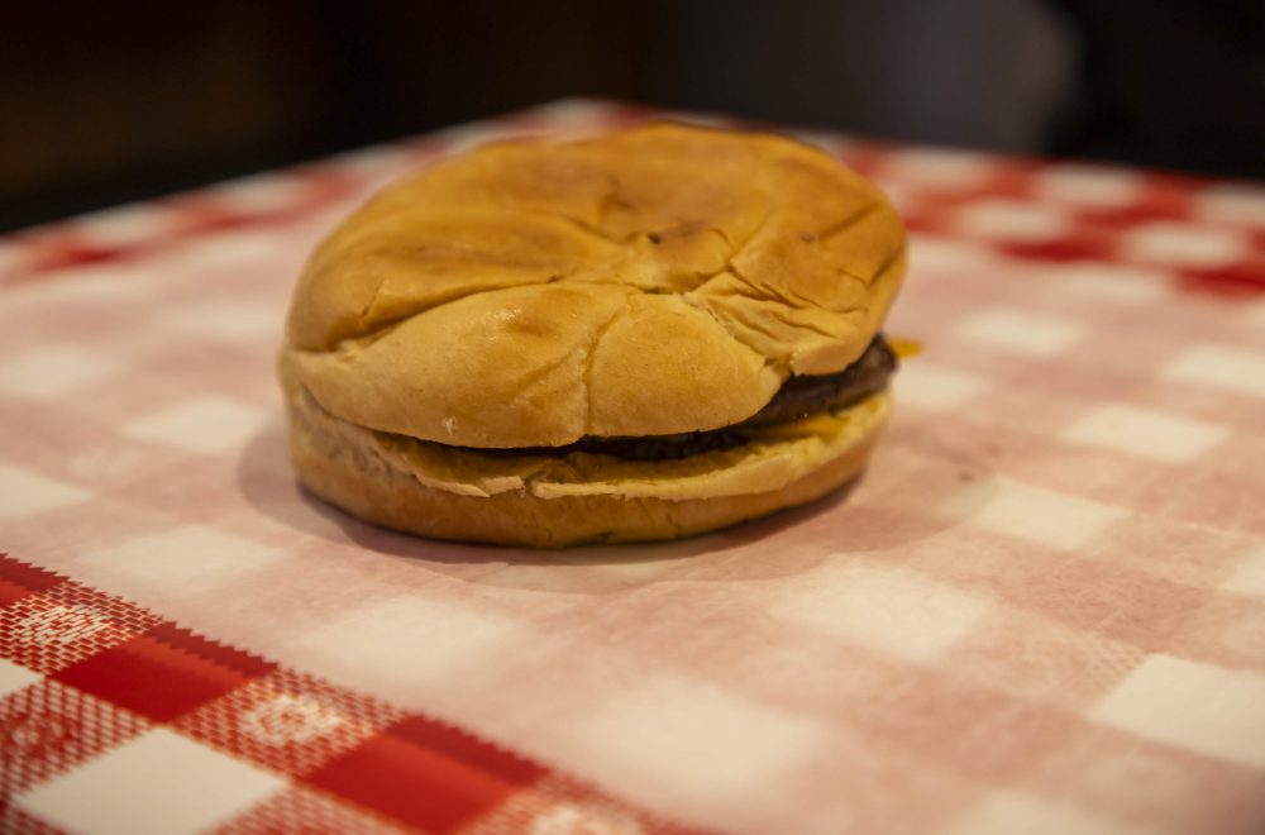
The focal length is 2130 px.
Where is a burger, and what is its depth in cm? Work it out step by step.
Location: (593, 340)
Opposite edges: (285, 391), (897, 285)
Span in pixels = √((897 − 285)² + (391 − 285)²) = 621 px
True span ≈ 10.3 cm
Distance from the camera = focal length × true span / span in pixels = 2130 × 10.3 / 621 = 35.3 cm
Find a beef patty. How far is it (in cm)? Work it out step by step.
Location: (772, 414)
Opposite edges: (480, 452), (893, 368)
Span in pixels = √((893 − 480)² + (452 − 368)²) = 421 px
True span ≈ 7.0 cm
Distance from the camera = focal length × true span / span in pixels = 2130 × 7.0 / 421 = 35.4 cm
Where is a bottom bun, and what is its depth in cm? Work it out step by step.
Location: (538, 514)
Opposite edges: (300, 478), (851, 478)
Span in pixels = 851 − 300 = 551 px
True span ≈ 9.1 cm
Distance from the camera = focal length × true span / span in pixels = 2130 × 9.1 / 551 = 35.2 cm
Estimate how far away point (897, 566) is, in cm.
34.9
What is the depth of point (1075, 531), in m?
0.362
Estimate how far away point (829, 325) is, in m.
0.352
